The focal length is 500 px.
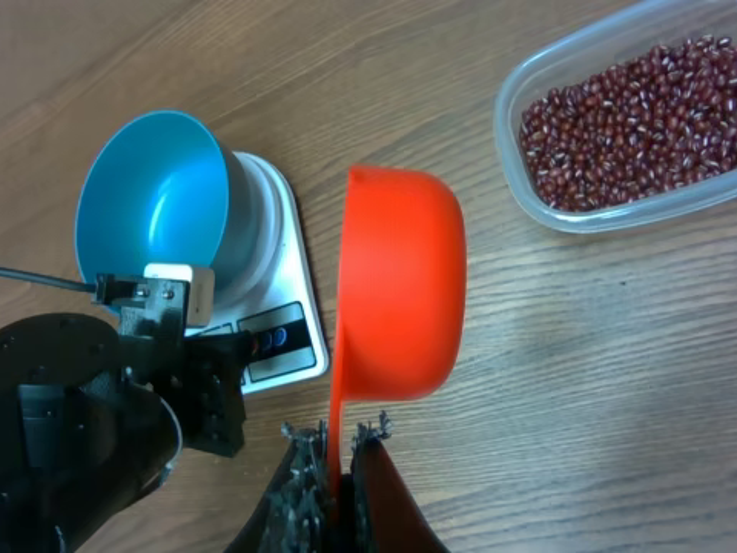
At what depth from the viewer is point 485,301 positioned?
1.215ft

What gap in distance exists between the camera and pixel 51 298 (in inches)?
22.58

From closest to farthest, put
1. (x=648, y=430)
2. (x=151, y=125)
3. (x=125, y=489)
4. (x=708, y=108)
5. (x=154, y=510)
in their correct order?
(x=125, y=489), (x=708, y=108), (x=648, y=430), (x=151, y=125), (x=154, y=510)

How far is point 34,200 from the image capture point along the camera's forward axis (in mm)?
615

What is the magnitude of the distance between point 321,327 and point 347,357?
33.4 centimetres

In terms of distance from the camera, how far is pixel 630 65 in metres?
0.314

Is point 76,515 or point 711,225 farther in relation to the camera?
point 711,225

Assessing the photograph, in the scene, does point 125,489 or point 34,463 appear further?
point 125,489

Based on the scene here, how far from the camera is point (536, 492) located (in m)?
0.339

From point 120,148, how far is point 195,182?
67 millimetres

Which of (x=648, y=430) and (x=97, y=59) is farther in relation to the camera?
(x=97, y=59)

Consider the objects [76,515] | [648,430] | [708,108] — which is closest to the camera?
[76,515]

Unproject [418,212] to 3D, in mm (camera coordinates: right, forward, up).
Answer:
(9, 94, 12)

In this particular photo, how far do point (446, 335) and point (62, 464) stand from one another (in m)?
0.219

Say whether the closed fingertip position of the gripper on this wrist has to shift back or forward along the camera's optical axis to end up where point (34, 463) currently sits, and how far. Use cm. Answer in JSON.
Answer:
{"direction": "forward", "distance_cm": 12.4}

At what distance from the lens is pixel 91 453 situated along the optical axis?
0.234 m

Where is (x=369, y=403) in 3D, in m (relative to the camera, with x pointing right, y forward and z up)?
(0.000, 0.396, -0.100)

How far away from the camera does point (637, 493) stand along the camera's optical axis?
0.316 meters

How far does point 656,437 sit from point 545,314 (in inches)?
3.93

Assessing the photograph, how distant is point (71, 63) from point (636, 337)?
68.0 cm

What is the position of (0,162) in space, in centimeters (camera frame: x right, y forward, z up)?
(-50.6, 66.0, 15.7)

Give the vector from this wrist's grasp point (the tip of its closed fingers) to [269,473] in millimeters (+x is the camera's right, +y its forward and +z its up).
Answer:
(-81, 329, -135)

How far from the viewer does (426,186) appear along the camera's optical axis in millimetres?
99

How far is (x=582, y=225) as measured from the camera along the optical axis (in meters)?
0.285

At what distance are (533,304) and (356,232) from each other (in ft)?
0.960

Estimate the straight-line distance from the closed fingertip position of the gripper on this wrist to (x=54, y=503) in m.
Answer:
0.214

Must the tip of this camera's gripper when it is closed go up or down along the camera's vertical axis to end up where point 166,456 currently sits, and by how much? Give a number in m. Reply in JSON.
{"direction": "down", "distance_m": 0.076}
